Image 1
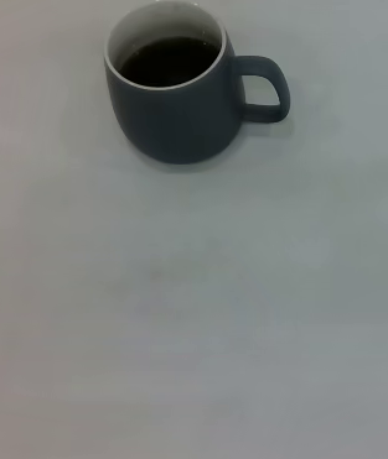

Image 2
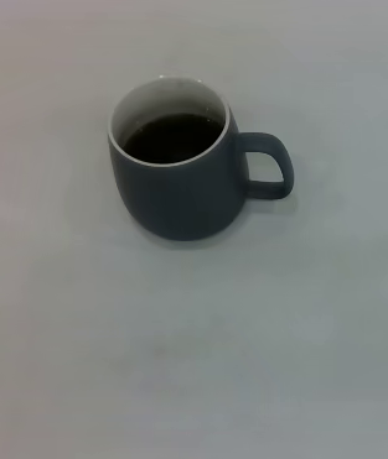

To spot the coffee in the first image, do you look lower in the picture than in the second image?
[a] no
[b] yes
a
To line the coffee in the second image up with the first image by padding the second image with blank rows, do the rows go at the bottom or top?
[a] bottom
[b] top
a
